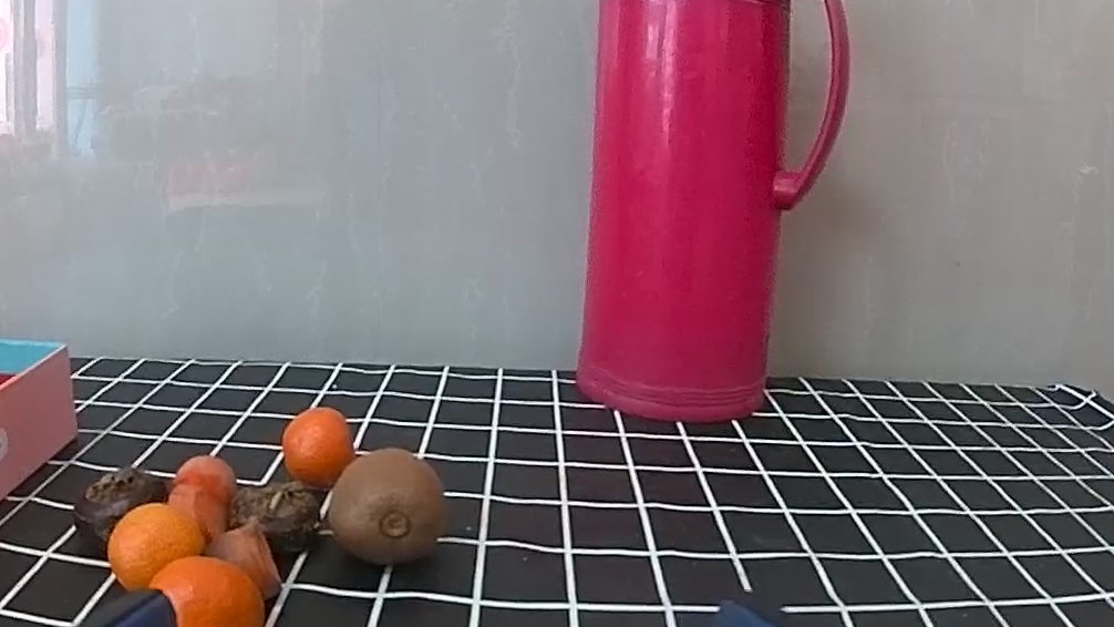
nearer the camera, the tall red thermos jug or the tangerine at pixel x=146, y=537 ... the tangerine
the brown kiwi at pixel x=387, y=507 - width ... 5 centimeters
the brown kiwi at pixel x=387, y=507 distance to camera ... 34 centimeters
